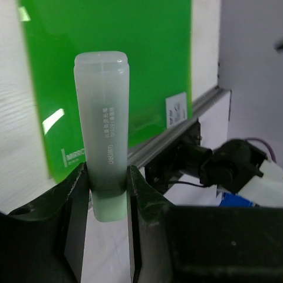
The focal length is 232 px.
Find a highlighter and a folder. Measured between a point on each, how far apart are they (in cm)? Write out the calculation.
Highlighter: pixel (104, 129), depth: about 11.2 cm
Folder: pixel (154, 71), depth: about 35.7 cm
Offset in the image plane: about 12.4 cm
Depth offset = 35.7 - 11.2 = 24.5 cm
Distance = sqrt(offset in the image plane^2 + depth offset^2) = sqrt(12.4^2 + 24.5^2) = 27.5 cm
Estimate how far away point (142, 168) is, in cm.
39.3
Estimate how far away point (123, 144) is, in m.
0.12
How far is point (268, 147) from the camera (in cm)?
63.4
